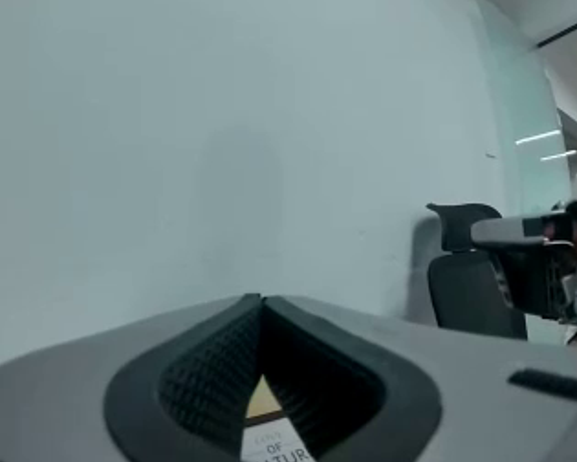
<question>Looking at this photo, what's the depth of point x=244, y=244, in cm?</question>
<answer>72.0</answer>
<question>I'd like the distance from the camera to point x=339, y=114. I need it in cm.</question>
<answer>82.0</answer>
<question>Tell me the distance from the camera to point x=165, y=30. I need it in cm.</question>
<answer>60.3</answer>
<question>Roughly how far is point x=480, y=268 from point x=447, y=0 in the actual scene, in cm?</question>
<answer>140.3</answer>
